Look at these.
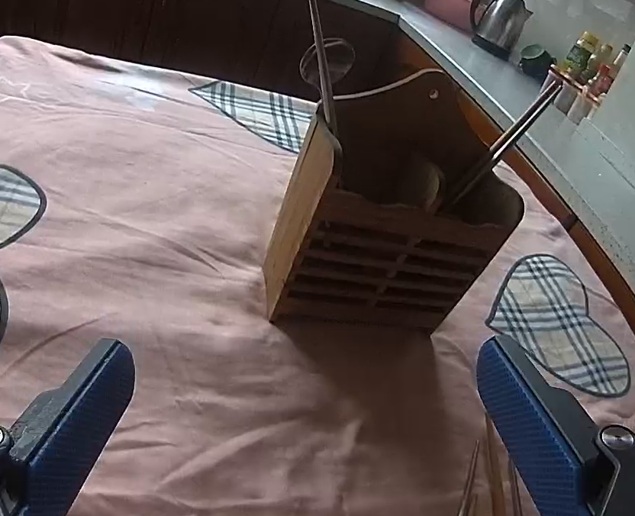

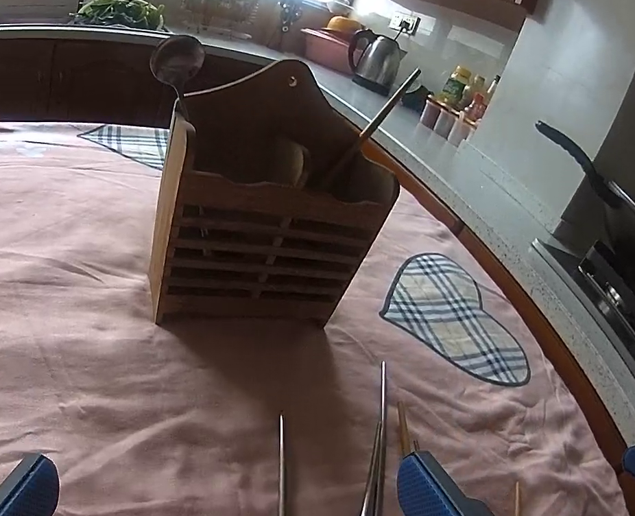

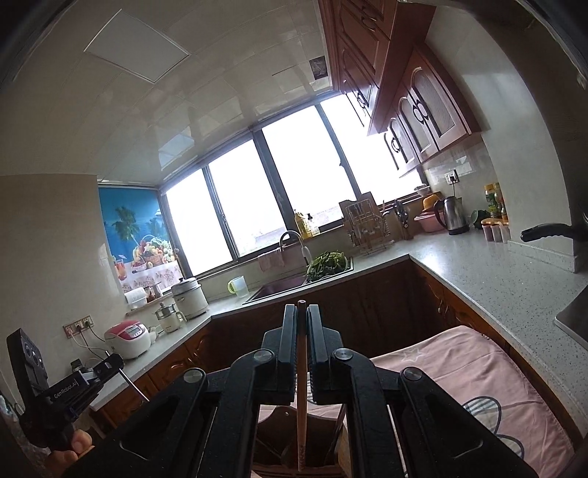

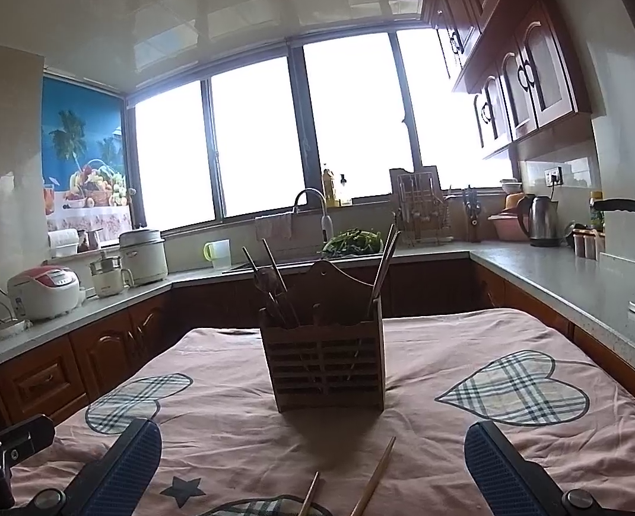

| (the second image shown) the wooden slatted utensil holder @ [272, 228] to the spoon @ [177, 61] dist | 5 in |
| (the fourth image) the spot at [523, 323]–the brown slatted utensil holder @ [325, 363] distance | 17 in |
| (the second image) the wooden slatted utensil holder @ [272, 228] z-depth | 10 in |
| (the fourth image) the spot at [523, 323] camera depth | 24 in |
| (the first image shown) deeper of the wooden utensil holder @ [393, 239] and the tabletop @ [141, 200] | The tabletop |
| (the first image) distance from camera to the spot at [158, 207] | 15 in |
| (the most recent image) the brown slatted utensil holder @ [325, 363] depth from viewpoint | 17 in |
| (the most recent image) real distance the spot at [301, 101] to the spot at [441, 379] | 86 in |
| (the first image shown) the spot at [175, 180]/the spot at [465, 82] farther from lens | The spot at [465, 82] |
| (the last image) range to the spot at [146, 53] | 77 in |
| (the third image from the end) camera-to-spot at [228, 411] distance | 9 in |
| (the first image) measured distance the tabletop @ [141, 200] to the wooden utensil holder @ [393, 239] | 8 in |
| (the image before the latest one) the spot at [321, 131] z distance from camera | 76 in |
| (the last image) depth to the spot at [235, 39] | 82 in |
